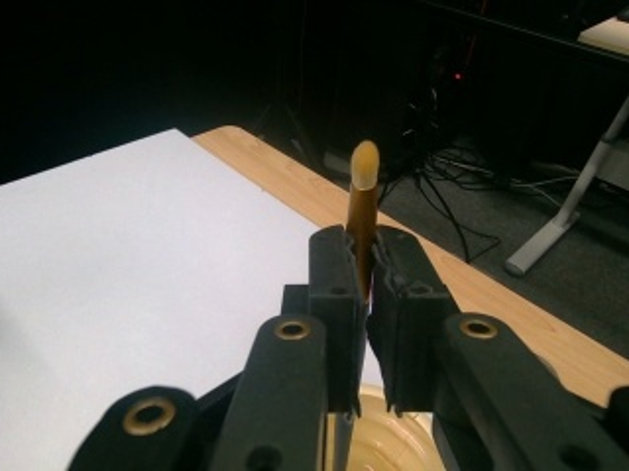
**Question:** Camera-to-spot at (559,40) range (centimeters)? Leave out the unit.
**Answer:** 90.6

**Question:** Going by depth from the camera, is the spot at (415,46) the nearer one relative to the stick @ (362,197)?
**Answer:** No

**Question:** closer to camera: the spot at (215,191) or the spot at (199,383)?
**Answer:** spot at (199,383)

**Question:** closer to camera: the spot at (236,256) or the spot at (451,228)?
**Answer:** spot at (236,256)

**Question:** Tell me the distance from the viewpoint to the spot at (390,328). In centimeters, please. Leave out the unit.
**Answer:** 8.1

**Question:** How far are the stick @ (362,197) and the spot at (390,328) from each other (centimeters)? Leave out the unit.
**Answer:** 3.4

